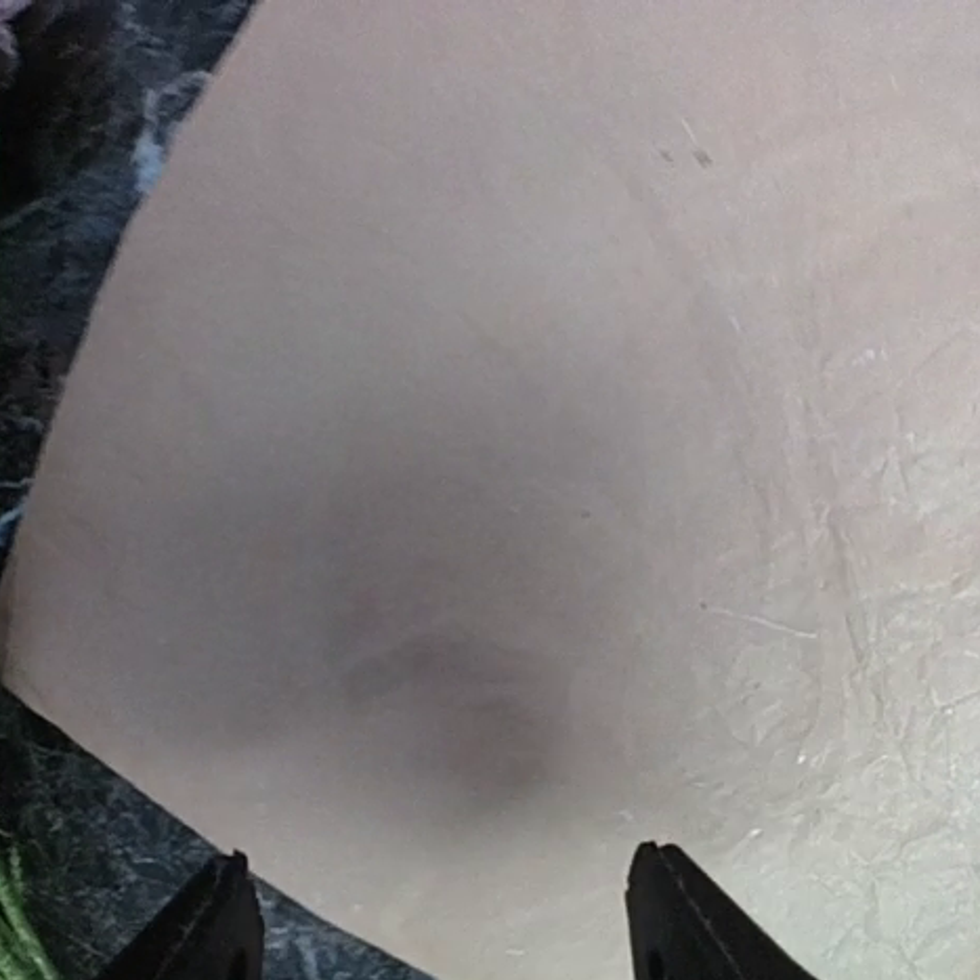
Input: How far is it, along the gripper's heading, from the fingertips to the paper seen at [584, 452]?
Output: About 2.0 in.
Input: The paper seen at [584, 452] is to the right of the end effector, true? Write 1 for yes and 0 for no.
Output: 1
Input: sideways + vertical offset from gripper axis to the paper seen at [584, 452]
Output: Right 0.9 in; up 1.8 in.
